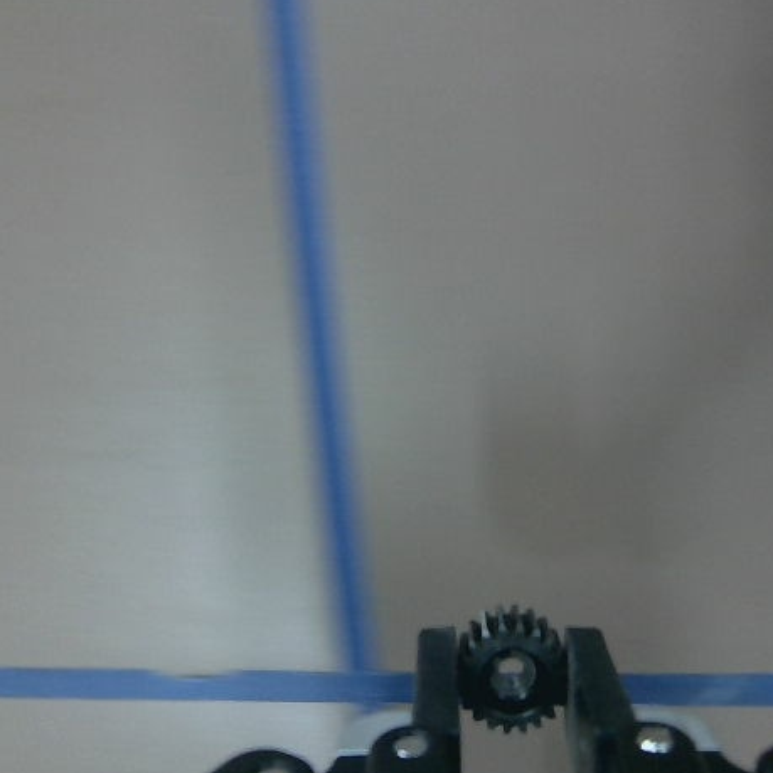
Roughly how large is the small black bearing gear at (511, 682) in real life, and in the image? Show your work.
Real size: about 2.2 cm
Edges: (511, 607), (511, 726)
Apparent size = 726 - 607 = 119 px
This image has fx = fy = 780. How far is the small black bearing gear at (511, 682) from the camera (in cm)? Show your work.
Distance from the camera = focal length * real size / apparent size = 780 * 2.2 / 119 = 14.4 cm
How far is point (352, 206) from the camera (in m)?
0.218
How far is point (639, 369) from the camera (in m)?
0.217
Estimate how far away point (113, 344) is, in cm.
22.9
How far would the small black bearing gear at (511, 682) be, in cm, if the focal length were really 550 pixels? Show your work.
Distance from the camera = focal length * real size / apparent size = 550 * 2.2 / 119 = 10.2 cm
